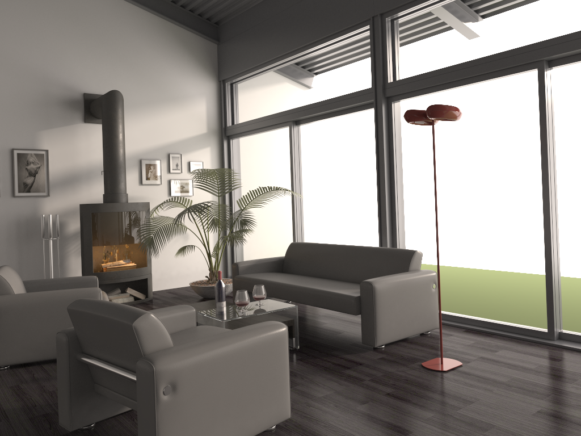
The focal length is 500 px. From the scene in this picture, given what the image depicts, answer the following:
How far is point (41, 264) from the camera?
614 centimetres

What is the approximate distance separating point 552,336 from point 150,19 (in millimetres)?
6259

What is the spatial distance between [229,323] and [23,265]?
3.47m

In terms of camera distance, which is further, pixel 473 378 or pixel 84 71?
pixel 84 71

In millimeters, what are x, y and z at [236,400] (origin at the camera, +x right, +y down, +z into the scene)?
(-252, 950, 2365)

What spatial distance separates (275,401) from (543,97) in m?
3.09

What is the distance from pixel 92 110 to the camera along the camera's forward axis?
6.45 metres

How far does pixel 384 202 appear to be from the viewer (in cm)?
519

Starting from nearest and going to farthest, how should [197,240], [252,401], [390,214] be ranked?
[252,401]
[390,214]
[197,240]

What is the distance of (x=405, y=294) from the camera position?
13.4 ft

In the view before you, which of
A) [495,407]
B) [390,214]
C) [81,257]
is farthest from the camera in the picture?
[81,257]

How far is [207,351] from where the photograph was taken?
2262mm

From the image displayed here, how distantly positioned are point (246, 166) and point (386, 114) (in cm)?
331

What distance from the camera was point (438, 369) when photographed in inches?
133

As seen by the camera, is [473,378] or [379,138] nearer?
[473,378]

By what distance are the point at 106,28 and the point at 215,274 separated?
3582 millimetres

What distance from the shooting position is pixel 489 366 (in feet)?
11.3

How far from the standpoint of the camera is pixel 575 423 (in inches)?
101

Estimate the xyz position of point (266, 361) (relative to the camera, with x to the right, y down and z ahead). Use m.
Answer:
(-0.12, 0.82, 2.52)

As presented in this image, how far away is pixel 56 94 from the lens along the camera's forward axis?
20.7 ft

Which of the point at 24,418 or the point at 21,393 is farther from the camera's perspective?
the point at 21,393

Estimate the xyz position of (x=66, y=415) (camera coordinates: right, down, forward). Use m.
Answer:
(-1.15, 1.12, 2.59)

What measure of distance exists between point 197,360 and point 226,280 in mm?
4423
